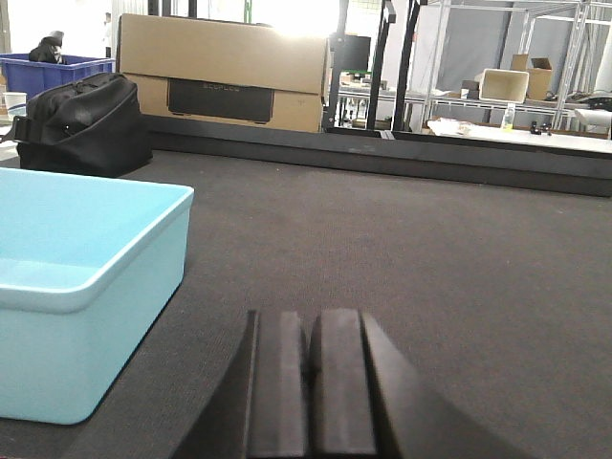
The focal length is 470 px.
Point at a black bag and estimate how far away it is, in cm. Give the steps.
Location: (83, 126)
Endpoints: (17, 147), (141, 116)
Span in pixels = √((141 − 17)² + (147 − 116)²) = 128 px
Actual span ≈ 24.6 cm
Distance = focal length × actual span / span in pixels = 470 × 24.6 / 128 = 90.3 cm
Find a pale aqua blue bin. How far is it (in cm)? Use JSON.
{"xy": [92, 248], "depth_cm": 50.7}
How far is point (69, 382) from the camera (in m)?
0.30
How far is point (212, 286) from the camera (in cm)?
51.2
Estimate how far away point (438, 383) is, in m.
0.39
